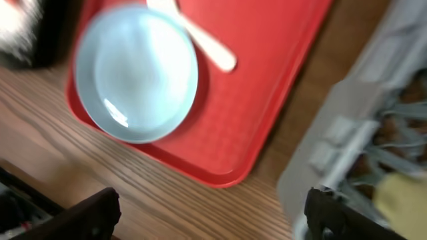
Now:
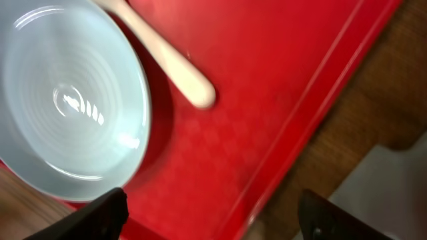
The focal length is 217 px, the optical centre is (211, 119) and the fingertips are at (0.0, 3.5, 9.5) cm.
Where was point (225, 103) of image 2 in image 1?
[241, 68]
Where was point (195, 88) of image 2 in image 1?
[224, 59]
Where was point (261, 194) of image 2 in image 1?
[267, 125]
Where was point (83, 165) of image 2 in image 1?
[146, 122]
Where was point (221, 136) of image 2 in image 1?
[240, 90]
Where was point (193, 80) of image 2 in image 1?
[223, 54]
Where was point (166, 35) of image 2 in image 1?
[206, 29]
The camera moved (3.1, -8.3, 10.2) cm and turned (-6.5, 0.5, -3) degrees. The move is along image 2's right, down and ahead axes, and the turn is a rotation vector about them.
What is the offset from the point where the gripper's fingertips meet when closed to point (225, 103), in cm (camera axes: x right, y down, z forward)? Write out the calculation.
In image 1: (241, 68)
Lens distortion: small
Corrected for the turn = (241, 68) rotated by (6.5, -0.5, 3) degrees = (243, 43)
Parallax in y = 43 - 103 = -60 px
Pixels from centre = 43 - 119 = -76 px
Depth = (focal length * move down - pixels from centre * move ahead) / parallax = (217 * (-8.3) - (-76) * 10.2) / (-60) = (-1801.1 - (-775.2)) / (-60) = -1025.9 / (-60) = 17.1 cm
Right of the camera = (x - centre x) * depth / focal length = (225 - 211) * 17.1 / 217 = 1.1 cm
Down from the camera = (y - centre y) * depth / focal length = (103 - 119) * 17.1 / 217 = -1.3 cm
Offset = (right, down, depth) - fingertips = (1.1, -1.3, 17.1) - (0.0, 3.5, 9.5) = (1.1, -4.8, 7.6) cm
Between the fingers? no
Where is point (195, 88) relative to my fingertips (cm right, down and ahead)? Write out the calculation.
In image 1: (224, 59)
Lens distortion: small
Corrected for the turn = (224, 59) rotated by (6.5, -0.5, 3) degrees = (226, 32)
Parallax in y = 32 - 88 = -56 px
Pixels from centre = 32 - 119 = -87 px
Depth = (focal length * move down - pixels from centre * move ahead) / parallax = (217 * (-8.3) - (-87) * 10.2) / (-56) = (-1801.1 - (-887.4)) / (-56) = -913.7 / (-56) = 16.3 cm
Right of the camera = (x - centre x) * depth / focal length = (195 - 211) * 16.3 / 217 = -1.2 cm
Down from the camera = (y - centre y) * depth / focal length = (88 - 119) * 16.3 / 217 = -2.3 cm
Offset = (right, down, depth) - fingertips = (-1.2, -2.3, 16.3) - (0.0, 3.5, 9.5) = (-1.2, -5.8, 6.8) cm
Between the fingers? no
